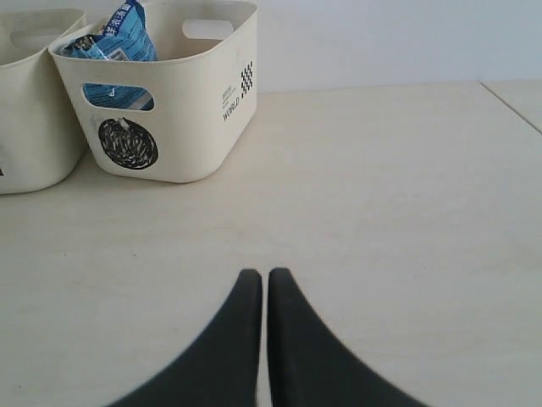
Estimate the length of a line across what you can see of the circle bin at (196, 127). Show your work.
True size ≈ 23.9 cm
Opposite edges: (67, 91), (256, 91)
Size in the image = 256 - 67 = 189 px
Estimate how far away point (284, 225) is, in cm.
40.8
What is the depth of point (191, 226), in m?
0.413
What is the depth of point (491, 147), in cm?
51.4
